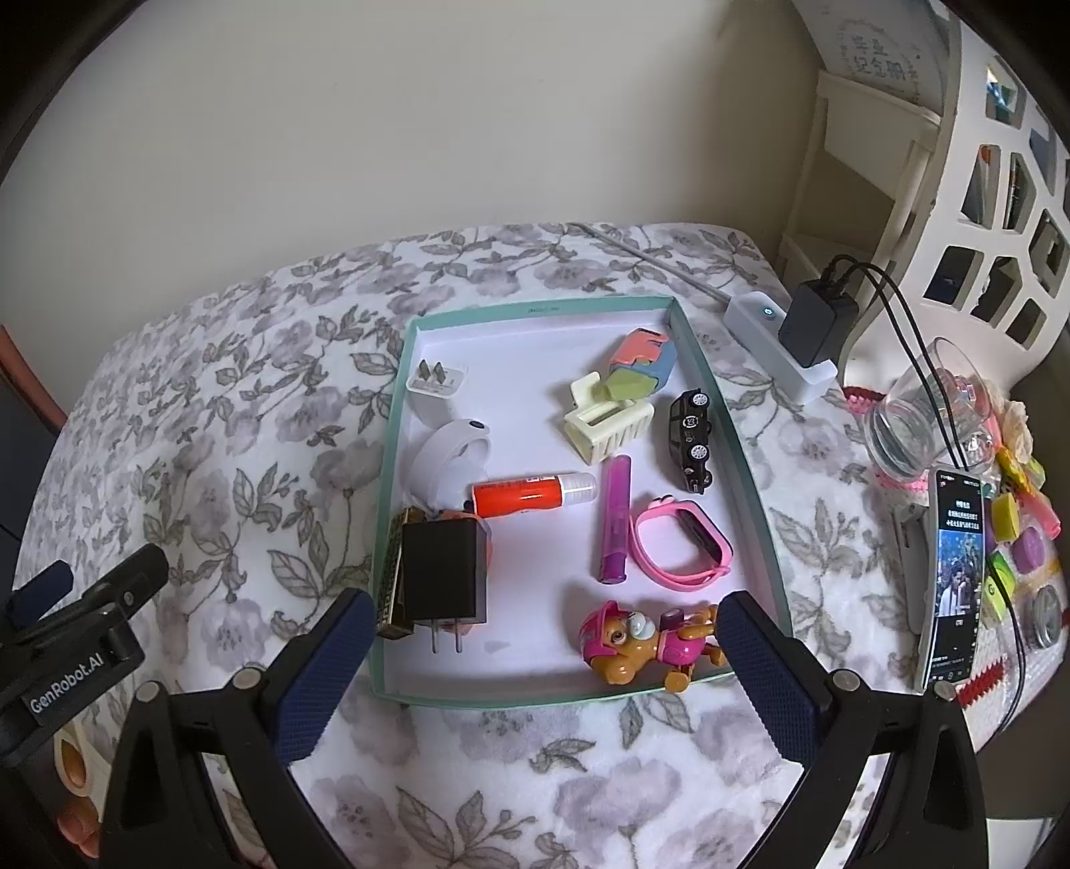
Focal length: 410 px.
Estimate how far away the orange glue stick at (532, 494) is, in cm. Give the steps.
Actual size ≈ 7.8 cm
Edges: (472, 502), (598, 486)
Size in the image = √((598 − 472)² + (502 − 486)²) = 127 px
Depth = focal length × actual size / size in the image = 410 × 7.8 / 127 = 25.2 cm
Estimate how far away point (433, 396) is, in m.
0.27
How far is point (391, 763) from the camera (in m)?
0.19
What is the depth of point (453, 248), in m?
0.44
